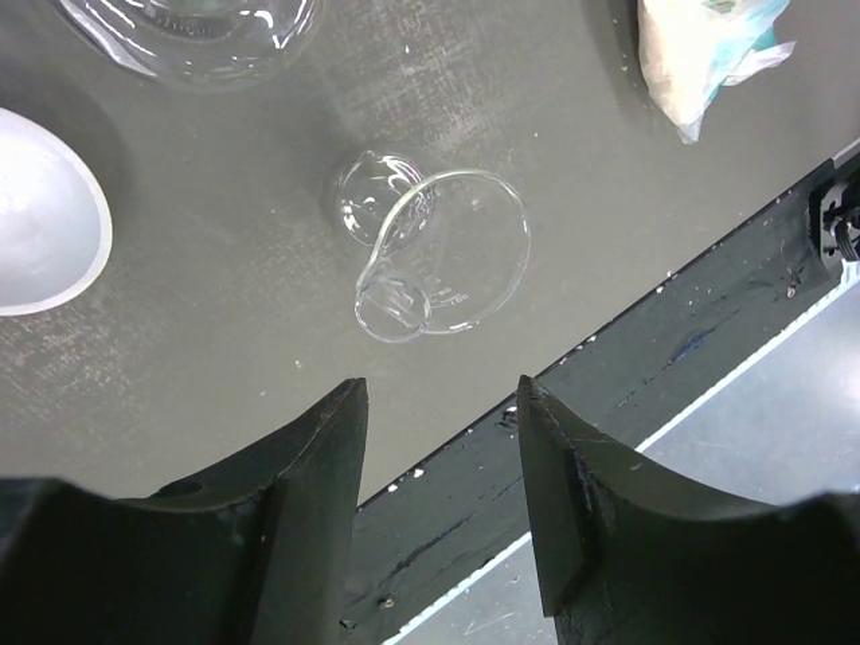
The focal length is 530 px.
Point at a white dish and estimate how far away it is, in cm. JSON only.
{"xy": [55, 214], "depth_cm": 16.6}
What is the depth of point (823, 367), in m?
0.459
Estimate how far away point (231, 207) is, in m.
0.204
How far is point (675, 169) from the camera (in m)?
0.292
